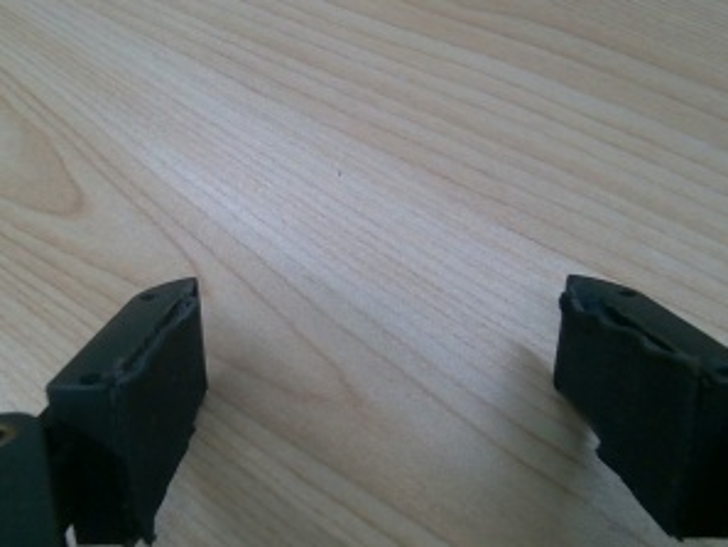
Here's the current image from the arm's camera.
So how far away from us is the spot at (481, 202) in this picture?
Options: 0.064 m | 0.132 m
0.132 m
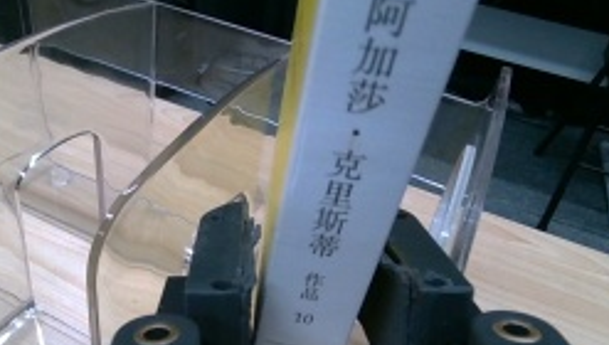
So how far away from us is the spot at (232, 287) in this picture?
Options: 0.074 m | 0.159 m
0.074 m
